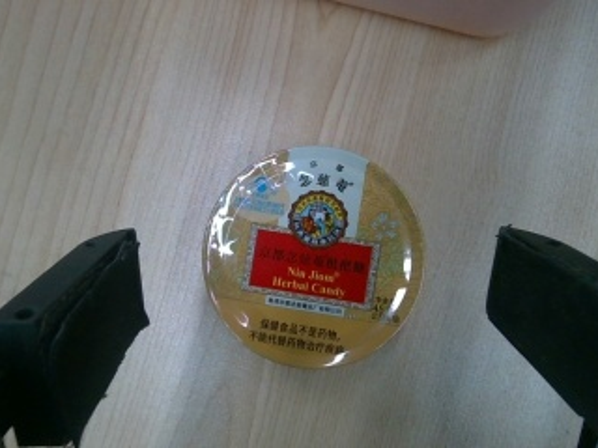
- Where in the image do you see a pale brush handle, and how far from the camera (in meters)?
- I can't find the pale brush handle in this picture.
- How far into the scene is the surface at <258, 428>, counting from the camera in meters?
- I'd estimate 0.148 m.
